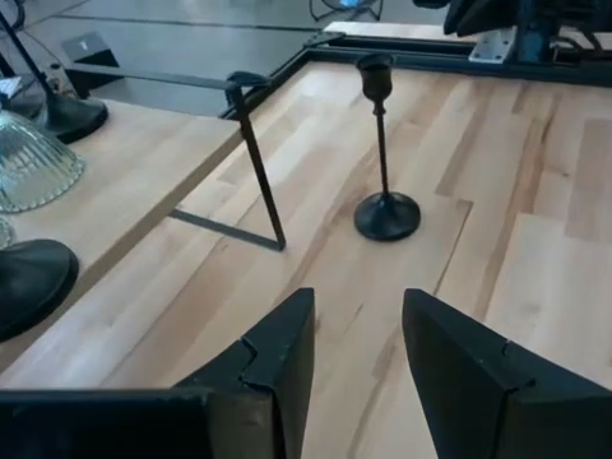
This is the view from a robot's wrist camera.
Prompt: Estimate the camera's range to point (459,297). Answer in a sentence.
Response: I'd say 13.8 inches.

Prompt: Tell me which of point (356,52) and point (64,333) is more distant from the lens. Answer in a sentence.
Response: Point (356,52) lies farther out.

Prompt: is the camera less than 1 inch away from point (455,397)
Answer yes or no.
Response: no

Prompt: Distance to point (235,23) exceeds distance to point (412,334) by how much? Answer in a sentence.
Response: My estimate is 134.1 inches.

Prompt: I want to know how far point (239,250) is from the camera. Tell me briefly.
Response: Somewhere near 17.2 inches.

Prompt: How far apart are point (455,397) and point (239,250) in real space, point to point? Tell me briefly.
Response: Around 14.9 inches.

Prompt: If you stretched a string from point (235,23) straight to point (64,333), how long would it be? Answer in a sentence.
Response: I get 142.6 inches.

